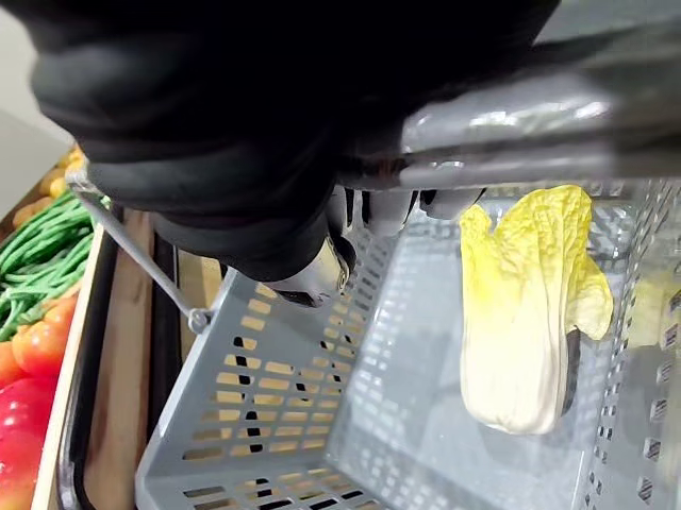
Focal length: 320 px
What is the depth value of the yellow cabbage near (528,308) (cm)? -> It's about 23.7 cm away.
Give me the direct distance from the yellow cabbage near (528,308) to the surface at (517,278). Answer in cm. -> approx 2.3 cm
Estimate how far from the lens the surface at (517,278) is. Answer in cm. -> About 24.3 cm from the camera.
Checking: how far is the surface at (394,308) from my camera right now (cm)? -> It's roughly 36.7 cm from the lens.
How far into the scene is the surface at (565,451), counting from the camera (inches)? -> Depth: 9.7 in.
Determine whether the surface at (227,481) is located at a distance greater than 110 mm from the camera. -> yes
